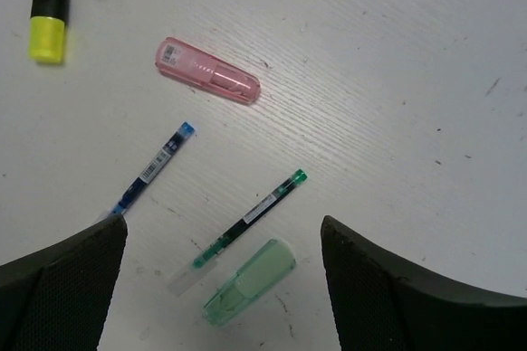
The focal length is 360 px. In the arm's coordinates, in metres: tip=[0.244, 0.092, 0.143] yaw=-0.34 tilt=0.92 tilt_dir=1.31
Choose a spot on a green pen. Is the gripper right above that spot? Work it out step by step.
Green pen: at (246, 219)
Going straight down, the gripper lands at: (245, 209)
Gap right in the picture ≈ 0.001 m
Gap up in the picture ≈ -0.007 m
Picture right, in the arm's axes = (cos(yaw), sin(yaw)) = (cos(-0.34), sin(-0.34)) = (0.943, -0.333)
Picture up, in the arm's axes = (-sin(yaw), cos(yaw)) = (0.333, 0.943)
Move = gap right * picture right + gap up * picture up = 0.001 * (0.943, -0.333) + (-0.007) * (0.333, 0.943) = (-0.001, -0.007) m
Target = tip + move = (0.244, 0.092) + (-0.001, -0.007) = (0.243, 0.085) m
Length of the move = sqrt((-0.001)^2 + (-0.007)^2) = 0.007 m
Lined up (within 0.02 m)? 0.007 < 0.02, so yes
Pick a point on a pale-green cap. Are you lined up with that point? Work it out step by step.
Pale-green cap: at (248, 281)
Going straight down, the gripper lands at: (245, 209)
Gap right in the picture ≈ 0.003 m
Gap up in the picture ≈ -0.055 m
Picture right, in the arm's axes = (cos(yaw), sin(yaw)) = (cos(-0.34), sin(-0.34)) = (0.943, -0.333)
Picture up, in the arm's axes = (-sin(yaw), cos(yaw)) = (0.333, 0.943)
Move = gap right * picture right + gap up * picture up = 0.003 * (0.943, -0.333) + (-0.055) * (0.333, 0.943) = (-0.015, -0.053) m
Target = tip + move = (0.244, 0.092) + (-0.015, -0.053) = (0.229, 0.039) m
Length of the move = sqrt((-0.015)^2 + (-0.053)^2) = 0.055 m
Lined up (within 0.02 m)? 0.055 >= 0.02, so no
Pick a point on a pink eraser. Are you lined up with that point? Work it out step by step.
Pink eraser: at (207, 70)
Going straight down, the gripper lands at: (245, 209)
Gap right in the picture ≈ -0.029 m
Gap up in the picture ≈ 0.107 m
Picture right, in the arm's axes = (cos(yaw), sin(yaw)) = (cos(-0.34), sin(-0.34)) = (0.943, -0.333)
Picture up, in the arm's axes = (-sin(yaw), cos(yaw)) = (0.333, 0.943)
Move = gap right * picture right + gap up * picture up = -0.029 * (0.943, -0.333) + 0.107 * (0.333, 0.943) = (0.008, 0.111) m
Target = tip + move = (0.244, 0.092) + (0.008, 0.111) = (0.252, 0.203) m
Length of the move = sqrt(0.008^2 + 0.111^2) = 0.111 m
Lined up (within 0.02 m)? 0.111 >= 0.02, so no
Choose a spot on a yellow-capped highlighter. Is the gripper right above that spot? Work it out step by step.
Yellow-capped highlighter: at (50, 7)
Going straight down, the gripper lands at: (245, 209)
Gap right in the picture ≈ -0.159 m
Gap up in the picture ≈ 0.161 m
Picture right, in the arm's axes = (cos(yaw), sin(yaw)) = (cos(-0.34), sin(-0.34)) = (0.943, -0.333)
Picture up, in the arm's axes = (-sin(yaw), cos(yaw)) = (0.333, 0.943)
Move = gap right * picture right + gap up * picture up = -0.159 * (0.943, -0.333) + 0.161 * (0.333, 0.943) = (-0.096, 0.205) m
Target = tip + move = (0.244, 0.092) + (-0.096, 0.205) = (0.148, 0.297) m
Length of the move = sqrt((-0.096)^2 + 0.205^2) = 0.226 m
Lined up (within 0.02 m)? 0.226 >= 0.02, so no
